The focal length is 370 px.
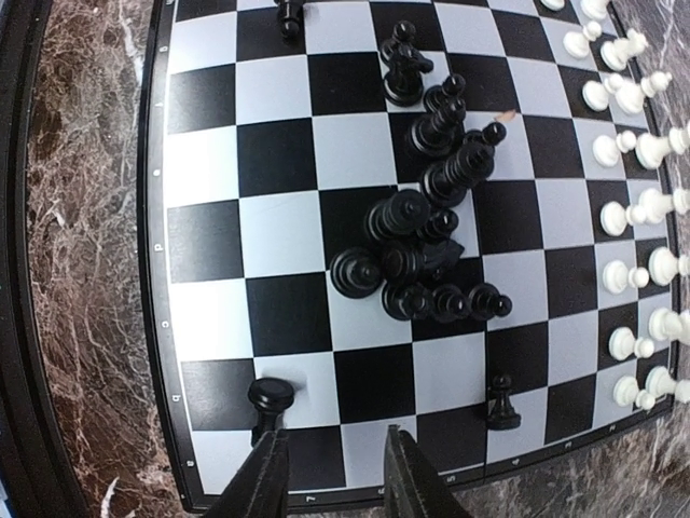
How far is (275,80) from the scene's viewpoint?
0.144 m

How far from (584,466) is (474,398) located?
0.110 meters

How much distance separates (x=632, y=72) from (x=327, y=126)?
0.191 m

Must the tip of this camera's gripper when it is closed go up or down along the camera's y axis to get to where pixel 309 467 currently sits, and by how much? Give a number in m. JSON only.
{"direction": "down", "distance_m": 0.036}

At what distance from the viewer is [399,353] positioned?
142 millimetres

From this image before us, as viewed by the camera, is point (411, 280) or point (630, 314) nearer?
point (411, 280)

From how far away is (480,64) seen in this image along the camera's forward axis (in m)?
0.147

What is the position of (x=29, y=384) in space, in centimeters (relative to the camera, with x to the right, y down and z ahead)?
(-17.2, 7.0, 15.0)

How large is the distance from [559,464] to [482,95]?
0.199 metres

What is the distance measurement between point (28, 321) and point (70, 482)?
0.097 metres

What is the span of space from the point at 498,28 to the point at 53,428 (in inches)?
12.58

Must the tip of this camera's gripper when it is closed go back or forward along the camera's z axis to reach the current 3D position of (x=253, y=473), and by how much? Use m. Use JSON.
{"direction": "back", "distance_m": 0.023}

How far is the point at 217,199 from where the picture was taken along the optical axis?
0.141 m

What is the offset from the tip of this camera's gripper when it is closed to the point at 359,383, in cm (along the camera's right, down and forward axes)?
(0.9, -0.3, 4.7)

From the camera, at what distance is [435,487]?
2.55 inches

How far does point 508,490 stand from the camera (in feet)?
0.520

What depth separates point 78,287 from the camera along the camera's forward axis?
6.05 inches

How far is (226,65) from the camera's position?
0.143 m

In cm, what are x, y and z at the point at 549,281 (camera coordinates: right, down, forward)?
(9.5, 0.9, 14.5)

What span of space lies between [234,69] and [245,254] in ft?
0.267

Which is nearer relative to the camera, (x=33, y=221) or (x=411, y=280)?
(x=411, y=280)

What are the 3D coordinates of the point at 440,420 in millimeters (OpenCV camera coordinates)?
(44, 68, 142)

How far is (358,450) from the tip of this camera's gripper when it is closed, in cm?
5.5

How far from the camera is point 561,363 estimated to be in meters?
0.144
